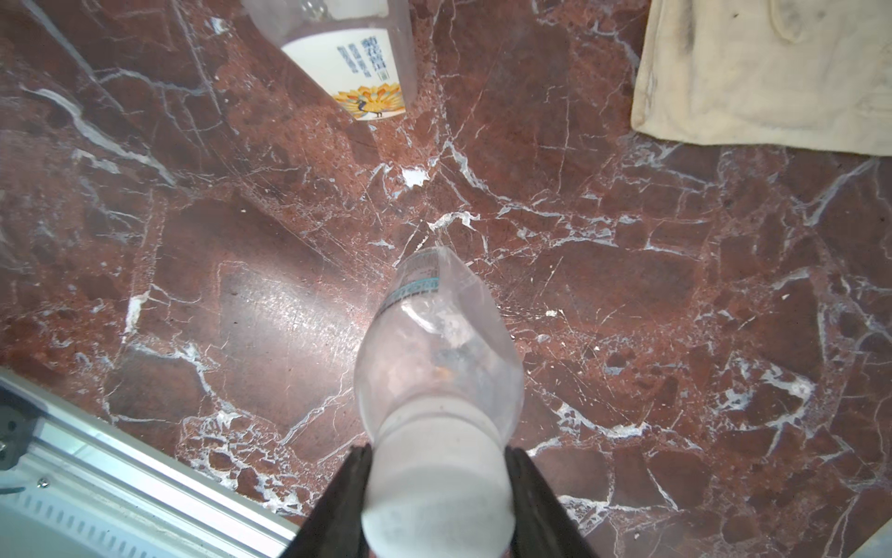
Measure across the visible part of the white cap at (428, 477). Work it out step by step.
True span ~ 3.5 cm
Edge pixels: (369, 477), (508, 477)
Span in pixels = 508 - 369 = 139 px
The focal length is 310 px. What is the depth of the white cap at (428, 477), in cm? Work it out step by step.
Depth = focal length * true span / span in pixels = 310 * 3.5 / 139 = 7.8 cm
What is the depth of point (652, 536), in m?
0.319
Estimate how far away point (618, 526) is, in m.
0.317
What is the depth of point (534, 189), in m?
0.250
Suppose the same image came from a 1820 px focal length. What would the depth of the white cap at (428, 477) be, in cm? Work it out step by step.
Depth = focal length * true span / span in pixels = 1820 * 3.5 / 139 = 45.8 cm
